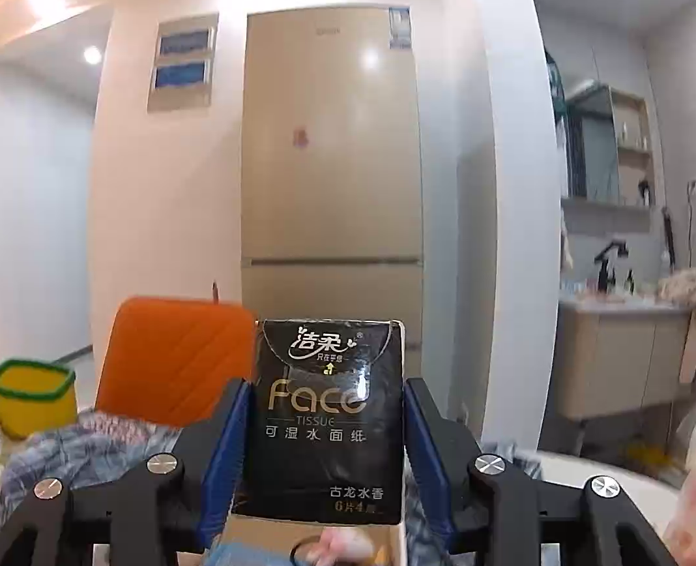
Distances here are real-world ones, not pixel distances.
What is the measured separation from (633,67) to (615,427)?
1.942 meters

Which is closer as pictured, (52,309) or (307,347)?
(307,347)

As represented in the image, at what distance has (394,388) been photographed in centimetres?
10.9

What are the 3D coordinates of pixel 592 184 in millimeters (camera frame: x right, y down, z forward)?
(1139, -453, 1567)

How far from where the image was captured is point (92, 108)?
291.7 centimetres

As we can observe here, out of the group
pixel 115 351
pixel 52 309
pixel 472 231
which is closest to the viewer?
pixel 115 351

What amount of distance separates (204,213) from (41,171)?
6.743ft

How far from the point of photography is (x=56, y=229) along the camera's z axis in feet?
8.672

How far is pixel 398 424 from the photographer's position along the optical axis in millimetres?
104

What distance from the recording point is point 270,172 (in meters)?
1.093

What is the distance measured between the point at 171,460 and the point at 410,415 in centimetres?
6.0

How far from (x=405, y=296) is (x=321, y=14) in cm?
90.9

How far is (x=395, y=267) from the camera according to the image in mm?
1118

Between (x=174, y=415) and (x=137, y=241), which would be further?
(x=137, y=241)

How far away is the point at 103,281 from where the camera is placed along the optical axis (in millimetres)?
1617

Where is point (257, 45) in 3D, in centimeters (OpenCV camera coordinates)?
(-26.9, -73.4, 105.6)

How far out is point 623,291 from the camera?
61.86 inches

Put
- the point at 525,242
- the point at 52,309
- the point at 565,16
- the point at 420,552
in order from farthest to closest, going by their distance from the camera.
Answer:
the point at 52,309 > the point at 565,16 > the point at 525,242 > the point at 420,552

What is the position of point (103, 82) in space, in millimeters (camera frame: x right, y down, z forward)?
(-1203, -1007, 1537)

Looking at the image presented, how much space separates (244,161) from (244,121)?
123mm

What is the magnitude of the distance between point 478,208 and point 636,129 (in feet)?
3.751

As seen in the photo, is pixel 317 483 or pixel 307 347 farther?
pixel 307 347

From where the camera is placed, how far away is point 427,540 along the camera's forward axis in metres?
0.313
